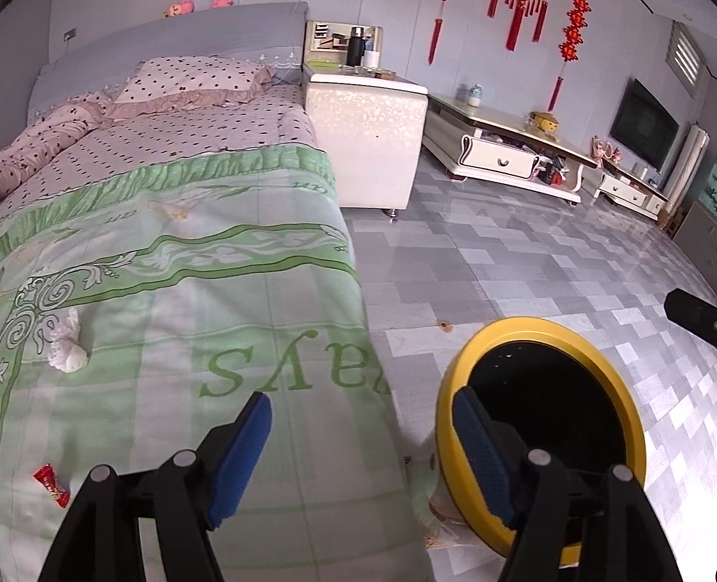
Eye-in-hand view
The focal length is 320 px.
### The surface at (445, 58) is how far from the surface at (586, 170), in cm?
197cm

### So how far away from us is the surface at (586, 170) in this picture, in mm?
2534mm

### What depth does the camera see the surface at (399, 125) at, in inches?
43in

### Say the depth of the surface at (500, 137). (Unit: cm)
178cm

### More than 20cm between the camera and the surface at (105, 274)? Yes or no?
Yes

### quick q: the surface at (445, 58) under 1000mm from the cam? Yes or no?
No

